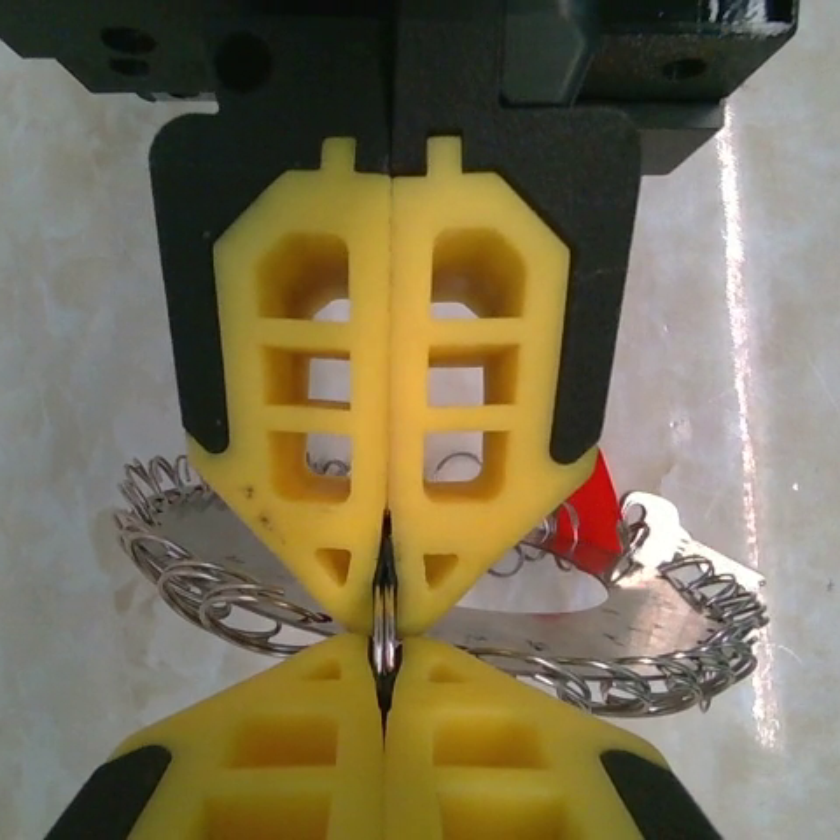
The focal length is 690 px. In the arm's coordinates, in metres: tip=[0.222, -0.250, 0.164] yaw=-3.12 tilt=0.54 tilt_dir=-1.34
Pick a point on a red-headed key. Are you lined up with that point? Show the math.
Red-headed key: at (588, 522)
Where the gripper would land: (439, 553)
Offset right in the image ≈ 0.050 m
Offset up in the image ≈ 0.012 m
Image right, in the arm's axes = (cos(yaw), sin(yaw)) = (cos(-3.12), sin(-3.12)) = (-1.000, -0.022)
Image up, in the arm's axes = (-sin(yaw), cos(yaw)) = (0.022, -1.000)
Move = offset right · image right + offset up · image up = 0.050 · (-1.000, -0.022) + 0.012 · (0.022, -1.000) = (-0.050, -0.013) m
New position = tip + move = (0.222, -0.250) + (-0.050, -0.013) = (0.172, -0.263) m
Length of the move = √((-0.050)² + (-0.013)²) = 0.052 m
Lined up (within 0.02 m)? 0.052 ≥ 0.02, so no
